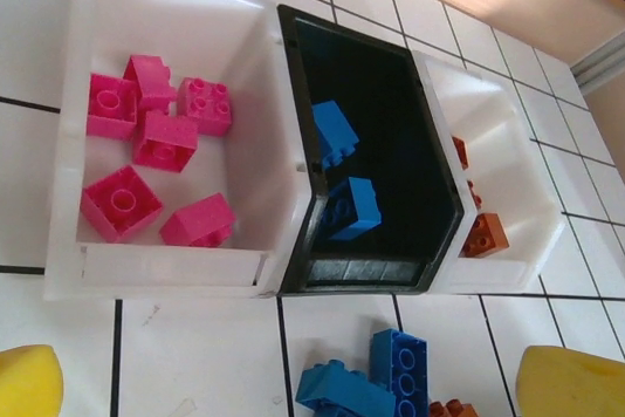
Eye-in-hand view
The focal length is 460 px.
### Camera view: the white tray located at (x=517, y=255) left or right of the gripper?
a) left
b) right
b

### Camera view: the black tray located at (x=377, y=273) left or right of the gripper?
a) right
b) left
a

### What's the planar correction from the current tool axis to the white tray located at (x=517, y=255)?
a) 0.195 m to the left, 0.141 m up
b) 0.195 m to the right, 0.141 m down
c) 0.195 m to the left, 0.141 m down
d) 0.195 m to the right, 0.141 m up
b

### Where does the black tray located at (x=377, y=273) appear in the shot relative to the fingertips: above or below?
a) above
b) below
a

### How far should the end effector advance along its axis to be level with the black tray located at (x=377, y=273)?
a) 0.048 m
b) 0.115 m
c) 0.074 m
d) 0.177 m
d

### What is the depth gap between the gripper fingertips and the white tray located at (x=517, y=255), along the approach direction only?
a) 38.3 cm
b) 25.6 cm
b

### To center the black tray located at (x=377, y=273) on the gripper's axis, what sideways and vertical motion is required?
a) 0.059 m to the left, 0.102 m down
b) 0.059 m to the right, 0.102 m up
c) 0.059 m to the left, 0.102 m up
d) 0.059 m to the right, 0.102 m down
d

